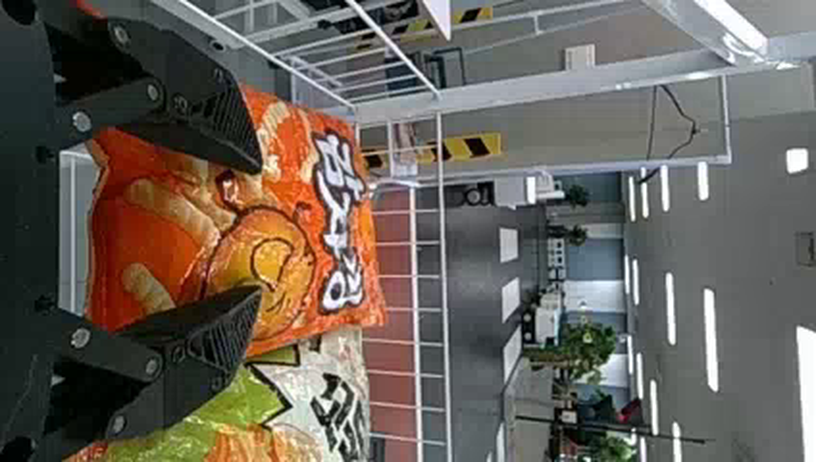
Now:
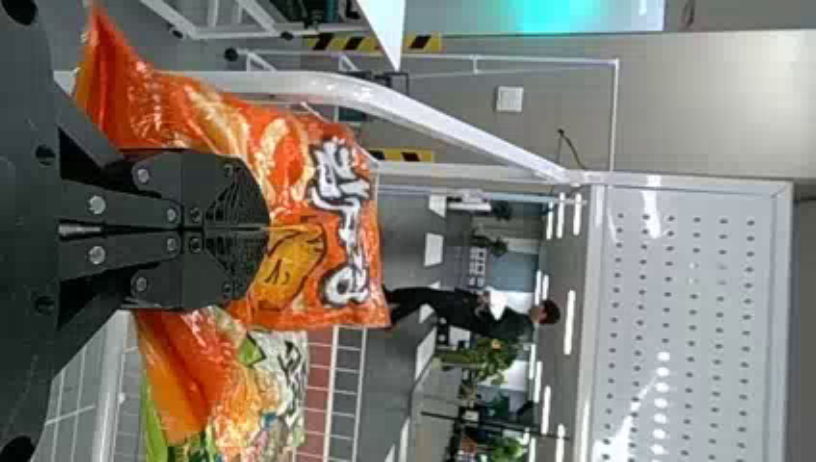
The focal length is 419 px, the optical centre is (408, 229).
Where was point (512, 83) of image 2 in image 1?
[582, 41]
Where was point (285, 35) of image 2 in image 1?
[323, 24]
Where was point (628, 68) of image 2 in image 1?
out of view
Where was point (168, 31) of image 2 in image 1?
[209, 44]
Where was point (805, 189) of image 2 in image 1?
out of view
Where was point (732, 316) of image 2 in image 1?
out of view
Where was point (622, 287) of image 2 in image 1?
out of view
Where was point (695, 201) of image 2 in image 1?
out of view
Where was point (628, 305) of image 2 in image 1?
out of view
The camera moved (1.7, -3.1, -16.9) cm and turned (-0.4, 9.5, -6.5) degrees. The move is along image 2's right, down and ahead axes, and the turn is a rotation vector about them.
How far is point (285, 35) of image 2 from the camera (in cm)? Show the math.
In image 1: (323, 24)
Lens distortion: small
Corrected for the turn = (323, 24) rotated by (0.4, -9.5, 6.5) degrees = (273, -2)
Disparity in y = -2 - 35 = -37 px
Pixels from centre = -2 - 229 = -231 px
Depth = (focal length * move down - pixels from centre * move ahead) / disparity = (419 * (-3.1) - (-231) * (-16.9)) / (-37) = (-1298.9 - 3903.9) / (-37) = -5202.8 / (-37) = 140.6 cm
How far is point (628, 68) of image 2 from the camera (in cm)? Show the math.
In image 1: out of view, so can't triangulate
Depth by eye ~ 200.2 cm
